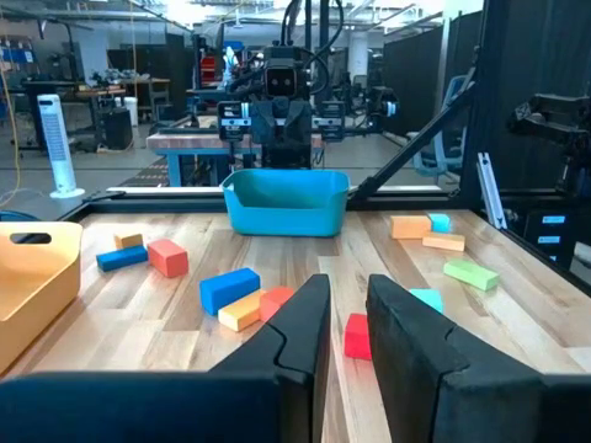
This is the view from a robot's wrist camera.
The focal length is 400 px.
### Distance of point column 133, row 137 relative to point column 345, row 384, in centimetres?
The distance is about 549.0 centimetres.

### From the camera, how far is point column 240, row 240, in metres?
Close to 0.633 metres.

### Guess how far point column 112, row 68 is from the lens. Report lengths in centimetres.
Around 482.7 centimetres.

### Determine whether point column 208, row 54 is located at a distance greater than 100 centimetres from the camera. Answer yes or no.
Yes.

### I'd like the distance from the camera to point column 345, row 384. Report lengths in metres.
Looks like 0.332 metres.

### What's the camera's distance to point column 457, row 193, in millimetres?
Approximately 768 millimetres.

